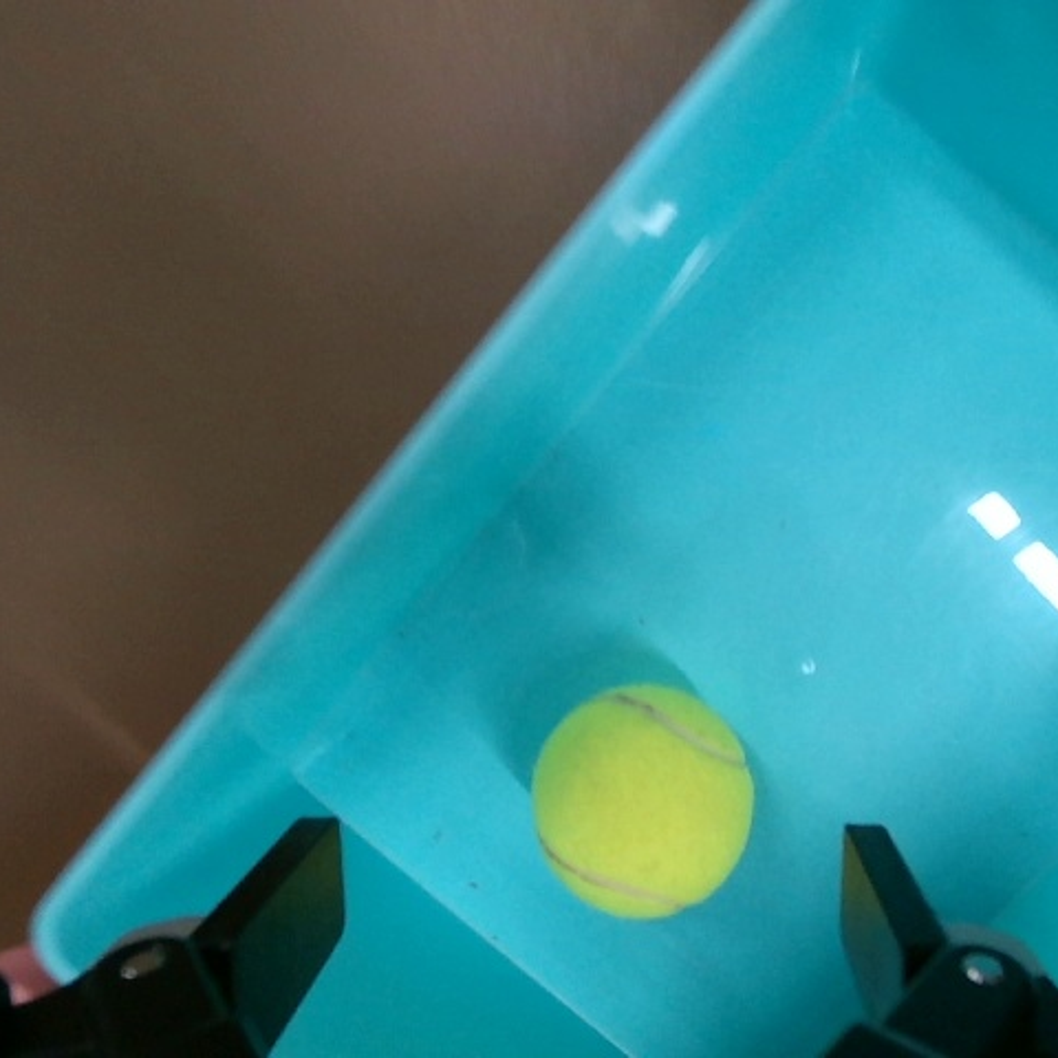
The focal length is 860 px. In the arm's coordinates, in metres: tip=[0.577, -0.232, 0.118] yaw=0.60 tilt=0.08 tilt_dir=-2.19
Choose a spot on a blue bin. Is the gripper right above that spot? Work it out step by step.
Blue bin: pixel (911, 424)
Where the gripper would land: (633, 712)
Offset right in the image ≈ 0.084 m
Offset up in the image ≈ 0.076 m
Image right, in the arm's axes = (cos(yaw), sin(yaw)) = (cos(0.60), sin(0.60)) = (0.825, 0.565)
Image up, in the arm's axes = (-sin(yaw), cos(yaw)) = (-0.565, 0.825)
Move = offset right × image right + offset up × image up = 0.084 × (0.825, 0.565) + 0.076 × (-0.565, 0.825) = (0.026, 0.110) m
Target = tip + move = (0.577, -0.232) + (0.026, 0.110) = (0.603, -0.122) m
Distance to move = √(0.026² + 0.110²) = 0.113 m
Lined up (within 0.02 m)? 0.113 ≥ 0.02, so no
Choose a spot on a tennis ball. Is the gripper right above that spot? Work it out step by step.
Tennis ball: pixel (642, 783)
Where the gripper would land: (633, 712)
Offset right in the image ≈ 0.003 m
Offset up in the image ≈ -0.017 m
Image right, in the arm's axes = (cos(yaw), sin(yaw)) = (cos(0.60), sin(0.60)) = (0.825, 0.565)
Image up, in the arm's axes = (-sin(yaw), cos(yaw)) = (-0.565, 0.825)
Move = offset right × image right + offset up × image up = 0.003 × (0.825, 0.565) + (-0.017) × (-0.565, 0.825) = (0.012, -0.012) m
Target = tip + move = (0.577, -0.232) + (0.012, -0.012) = (0.589, -0.244) m
Distance to move = √(0.012² + (-0.012)²) = 0.017 m
Lined up (within 0.02 m)? 0.017 < 0.02, so yes
